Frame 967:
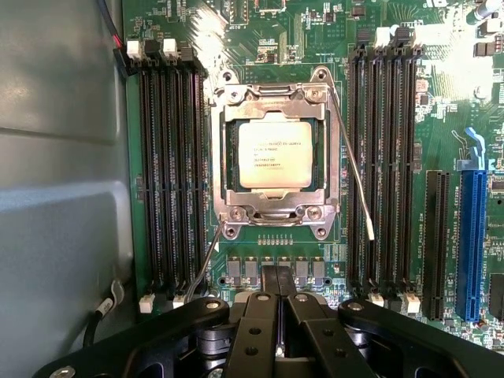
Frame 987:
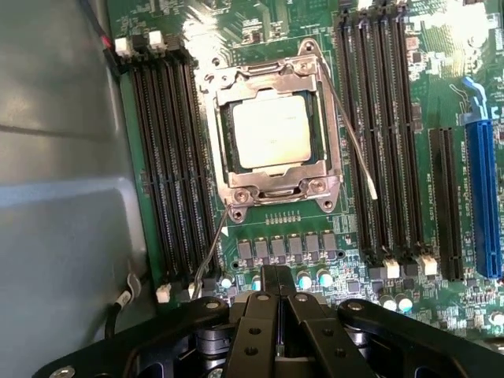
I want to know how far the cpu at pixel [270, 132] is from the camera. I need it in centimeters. 18.1 cm
